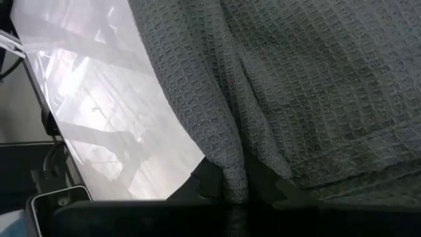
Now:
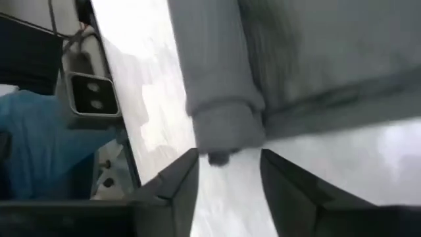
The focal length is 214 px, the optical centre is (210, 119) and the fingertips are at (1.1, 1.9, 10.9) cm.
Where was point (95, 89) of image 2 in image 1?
[66, 203]
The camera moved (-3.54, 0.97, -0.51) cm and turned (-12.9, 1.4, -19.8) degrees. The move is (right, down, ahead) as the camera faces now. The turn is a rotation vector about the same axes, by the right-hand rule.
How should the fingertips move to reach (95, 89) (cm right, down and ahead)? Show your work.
In image 1: (66, 203)
Lens distortion: small
Corrected for the turn = (66, 203) rotated by (12.9, -1.4, 19.8) degrees = (52, 101)
Disparity in x = 52 − 95 = -43 px
Pixels from centre = 52 − 210 = -158 px
Depth = (focal length × move right − pixels from centre × move ahead) / disparity = (214 × (-3.54) − (-158) × (-0.51)) / (-43) = (-757.56 − 80.58) / (-43) = -838.14 / (-43) = 19.5 cm
Right of the camera = (x − centre x) × depth / focal length = (95 − 210) × 19.5 / 214 = -10.5 cm
Down from the camera = (y − centre y) × depth / focal length = (89 − 119) × 19.5 / 214 = -2.7 cm
Offset = (right, down, depth) − fingertips = (-10.5, -2.7, 19.5) − (1.1, 1.9, 10.9) = (-11.6, -4.6, 8.6) cm
Would the fingertips close on that exact spot? no
